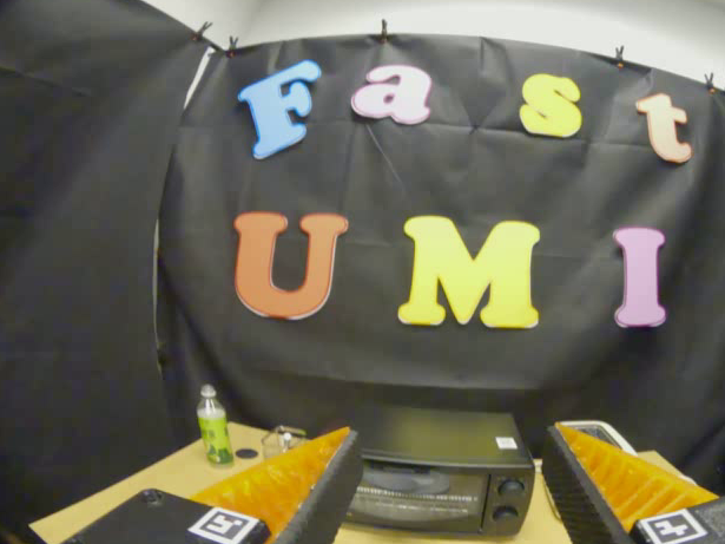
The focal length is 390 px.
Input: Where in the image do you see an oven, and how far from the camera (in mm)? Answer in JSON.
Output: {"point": [441, 471], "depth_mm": 444}
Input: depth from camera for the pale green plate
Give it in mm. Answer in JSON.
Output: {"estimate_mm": null}
